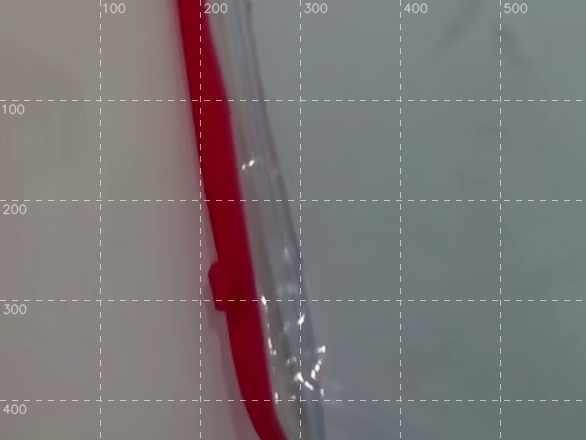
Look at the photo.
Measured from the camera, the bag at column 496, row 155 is 10 inches away.
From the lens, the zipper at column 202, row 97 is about 9 inches away.
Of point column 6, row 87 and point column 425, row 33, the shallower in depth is point column 6, row 87.
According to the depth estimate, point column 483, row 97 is 11 inches from the camera.
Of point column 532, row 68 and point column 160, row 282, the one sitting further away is point column 532, row 68.
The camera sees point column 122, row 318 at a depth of 8 inches.
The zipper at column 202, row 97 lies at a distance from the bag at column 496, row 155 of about 4 inches.
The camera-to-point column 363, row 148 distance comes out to 10 inches.
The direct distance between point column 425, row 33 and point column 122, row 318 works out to 5 inches.
